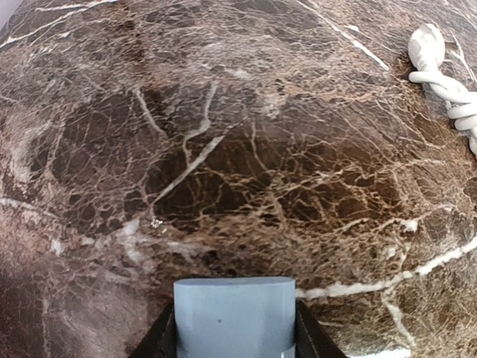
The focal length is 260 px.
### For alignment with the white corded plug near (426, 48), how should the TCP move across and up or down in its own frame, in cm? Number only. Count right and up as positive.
12.6, 11.8

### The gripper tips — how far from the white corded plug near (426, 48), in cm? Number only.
19.2

